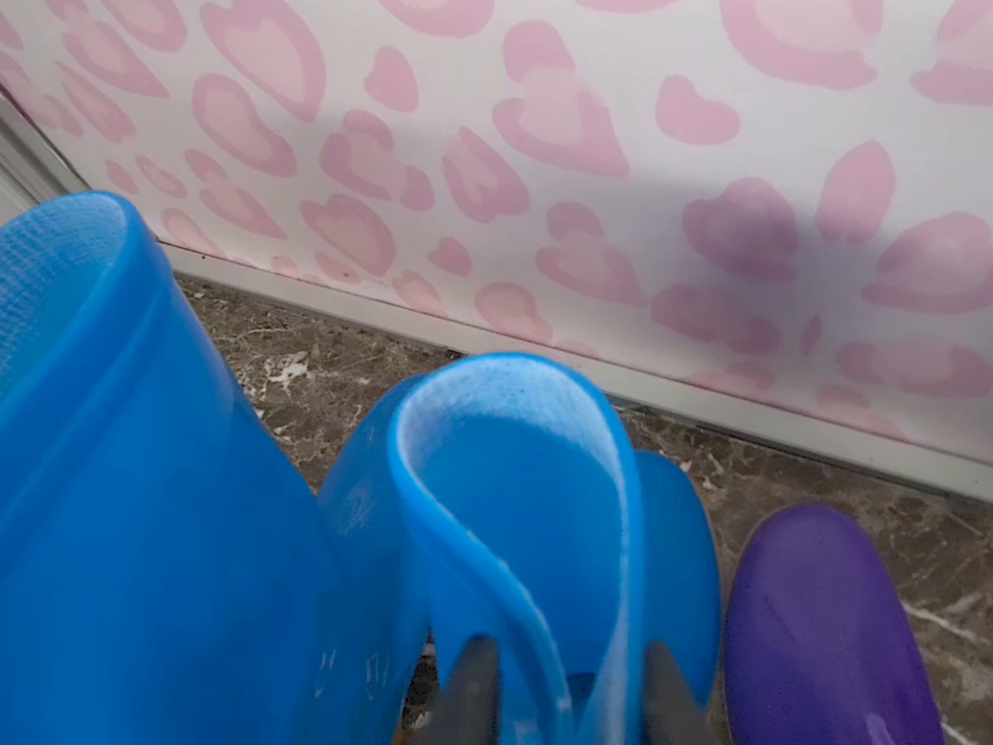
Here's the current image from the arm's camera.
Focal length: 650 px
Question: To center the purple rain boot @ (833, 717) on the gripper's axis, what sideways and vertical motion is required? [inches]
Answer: right: 4.3 in / down: 6.5 in

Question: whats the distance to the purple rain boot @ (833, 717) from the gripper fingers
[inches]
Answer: 8.8 in

